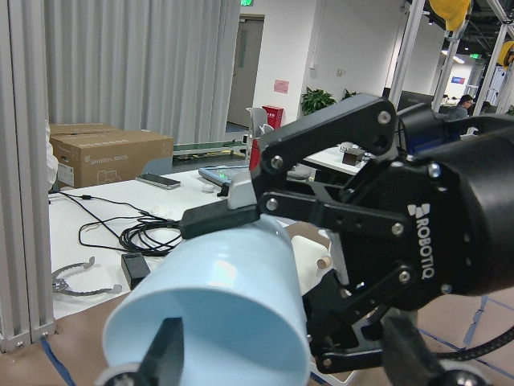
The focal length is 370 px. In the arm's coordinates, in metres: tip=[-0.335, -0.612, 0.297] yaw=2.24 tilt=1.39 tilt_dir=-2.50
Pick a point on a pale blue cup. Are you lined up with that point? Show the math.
Pale blue cup: pixel (229, 281)
Going straight down, the gripper lands at: (287, 328)
Gap right in the picture: about -0.028 m
Gap up in the picture: about -0.020 m, ignoring height (the point only appears above the landing spot because of the viewpoint)
Picture right, in the arm's axes = (cos(yaw), sin(yaw)) = (cos(2.24), sin(2.24)) = (-0.620, 0.784)
Picture up, in the arm's axes = (-sin(yaw), cos(yaw)) = (-0.784, -0.620)
Move = gap right * picture right + gap up * picture up = -0.028 * (-0.620, 0.784) + (-0.020) * (-0.784, -0.620) = (0.033, -0.010) m
Goal = tip + move = (-0.335, -0.612) + (0.033, -0.010) = (-0.302, -0.622) m
Distance to move = sqrt(0.033^2 + (-0.010)^2) = 0.034 m
Lined up (within 0.02 m)? 0.034 >= 0.02, so no
